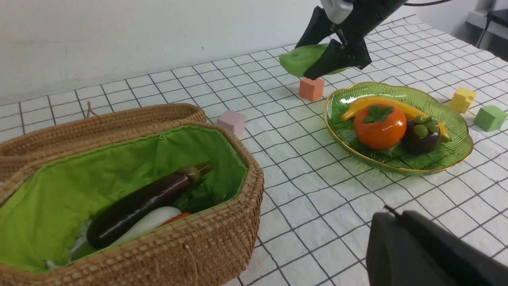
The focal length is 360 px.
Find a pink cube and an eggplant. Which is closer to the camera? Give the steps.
Pink cube: pixel (231, 119), depth ≈ 59.4 cm
Eggplant: pixel (157, 195), depth ≈ 42.2 cm
Depths: 42.2 < 59.4
Closer to the camera: eggplant
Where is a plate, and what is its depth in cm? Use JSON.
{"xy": [401, 163], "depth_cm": 56.9}
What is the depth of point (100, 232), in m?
0.393
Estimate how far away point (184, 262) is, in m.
0.344
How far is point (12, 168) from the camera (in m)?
0.437
